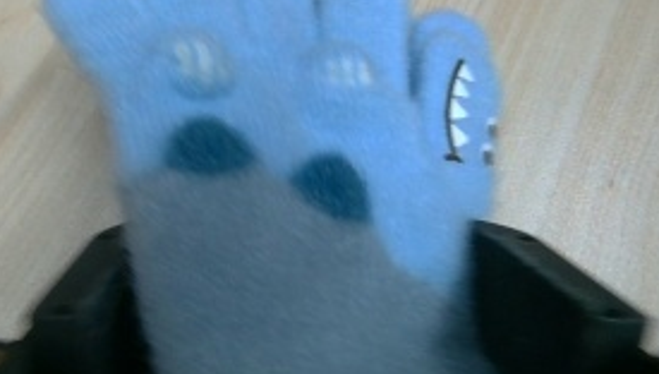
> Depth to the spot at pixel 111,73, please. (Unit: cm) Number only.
8.6
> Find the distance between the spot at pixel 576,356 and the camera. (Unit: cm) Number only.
7.1
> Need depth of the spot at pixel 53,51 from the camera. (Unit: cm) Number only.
12.1
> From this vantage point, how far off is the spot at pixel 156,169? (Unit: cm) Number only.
8.3
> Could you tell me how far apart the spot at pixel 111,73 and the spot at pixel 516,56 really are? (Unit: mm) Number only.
96
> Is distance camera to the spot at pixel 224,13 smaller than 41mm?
No
